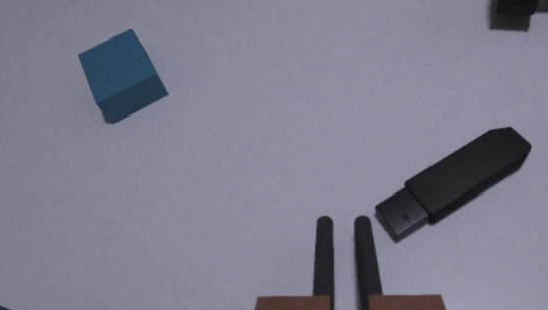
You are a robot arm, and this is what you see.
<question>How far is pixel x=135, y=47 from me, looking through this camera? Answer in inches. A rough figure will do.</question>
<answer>~8 in</answer>
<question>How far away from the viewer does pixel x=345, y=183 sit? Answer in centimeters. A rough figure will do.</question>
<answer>~15 cm</answer>
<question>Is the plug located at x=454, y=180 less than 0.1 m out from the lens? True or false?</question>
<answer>false</answer>
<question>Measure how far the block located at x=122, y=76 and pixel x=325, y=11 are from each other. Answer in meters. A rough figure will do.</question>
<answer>~0.09 m</answer>
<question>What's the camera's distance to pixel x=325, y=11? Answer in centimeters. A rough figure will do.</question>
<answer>~21 cm</answer>
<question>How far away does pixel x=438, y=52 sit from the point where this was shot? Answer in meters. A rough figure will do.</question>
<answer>~0.18 m</answer>
